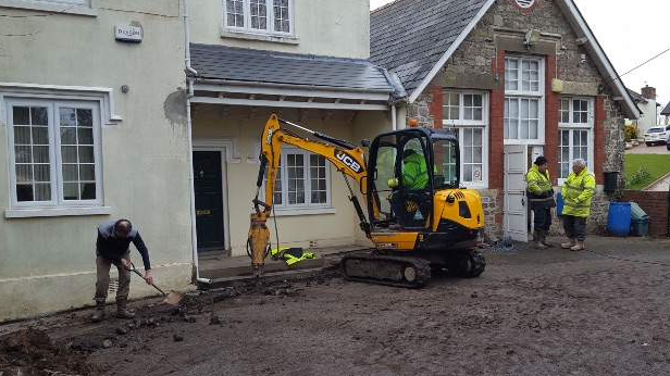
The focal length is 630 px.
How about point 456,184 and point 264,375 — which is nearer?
point 264,375

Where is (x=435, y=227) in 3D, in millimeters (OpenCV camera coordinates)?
(1544, 612, 9782)

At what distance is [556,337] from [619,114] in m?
11.6

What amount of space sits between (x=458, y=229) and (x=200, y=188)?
5311 mm

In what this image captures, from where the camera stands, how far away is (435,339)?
699 cm

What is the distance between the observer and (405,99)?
13.1 m

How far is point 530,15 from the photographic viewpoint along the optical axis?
1509 centimetres

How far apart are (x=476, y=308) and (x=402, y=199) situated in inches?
95.4

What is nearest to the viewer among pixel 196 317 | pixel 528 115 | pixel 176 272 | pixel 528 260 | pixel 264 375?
pixel 264 375

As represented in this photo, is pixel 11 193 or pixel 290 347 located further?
pixel 11 193

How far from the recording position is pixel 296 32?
1351 centimetres

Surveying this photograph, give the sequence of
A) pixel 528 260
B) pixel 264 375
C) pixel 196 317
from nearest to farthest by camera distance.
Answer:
pixel 264 375 < pixel 196 317 < pixel 528 260

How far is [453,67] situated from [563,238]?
5.00m

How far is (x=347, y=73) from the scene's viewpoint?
13.4 meters

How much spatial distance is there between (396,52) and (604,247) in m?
6.47

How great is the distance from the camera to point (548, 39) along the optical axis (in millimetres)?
15380

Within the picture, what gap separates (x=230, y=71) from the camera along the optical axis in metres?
11.4

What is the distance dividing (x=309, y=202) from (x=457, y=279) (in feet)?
13.9

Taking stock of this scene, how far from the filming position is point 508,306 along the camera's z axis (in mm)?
8444

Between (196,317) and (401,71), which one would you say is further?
(401,71)

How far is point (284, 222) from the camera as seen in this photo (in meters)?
13.2

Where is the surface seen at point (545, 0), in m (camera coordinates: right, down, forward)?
(4.99, -4.45, 15.36)

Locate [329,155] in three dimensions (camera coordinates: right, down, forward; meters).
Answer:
(-0.10, -0.53, 10.49)
